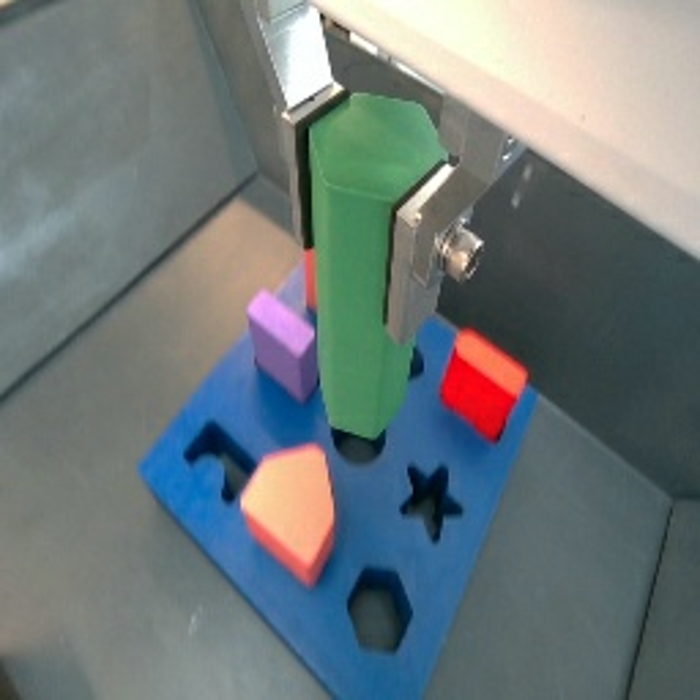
Is the surface at (523, 97) nearer than 10 centimeters to the camera or not?

Yes

Is the surface at (463, 315) nearer than 20 centimeters to the camera or not?

No

Is the surface at (200, 184) nearer than 40 centimeters to the camera or not?

No

Is the surface at (515, 252) nearer than 70 centimeters to the camera or not?

Yes

Is the surface at (66, 427) nearer than 25 centimeters to the camera or not?

No

Is the surface at (641, 315) nearer than 19 centimeters to the camera or not?

No

From where this photo was taken, how far away is the surface at (315, 581)? Reply in plain English.

In camera coordinates, the surface at (315, 581) has a depth of 27.8 centimeters.

Give the 3D distance separating the surface at (315, 581) and the surface at (523, 97). Reply in plain English.

The segment joining the surface at (315, 581) and the surface at (523, 97) has a length of 25.8 centimeters.

